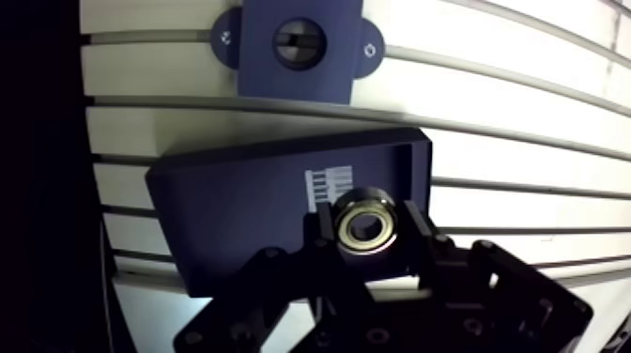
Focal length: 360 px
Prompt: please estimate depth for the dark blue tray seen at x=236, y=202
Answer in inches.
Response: 11.3 in

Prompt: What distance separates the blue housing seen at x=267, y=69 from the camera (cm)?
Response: 22.1 cm

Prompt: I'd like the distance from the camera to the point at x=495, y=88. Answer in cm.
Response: 25.5 cm

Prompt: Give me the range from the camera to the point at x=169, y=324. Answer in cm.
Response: 34.5 cm

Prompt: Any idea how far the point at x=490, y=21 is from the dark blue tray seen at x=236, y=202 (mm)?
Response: 249 mm

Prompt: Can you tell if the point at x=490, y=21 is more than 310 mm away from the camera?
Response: no

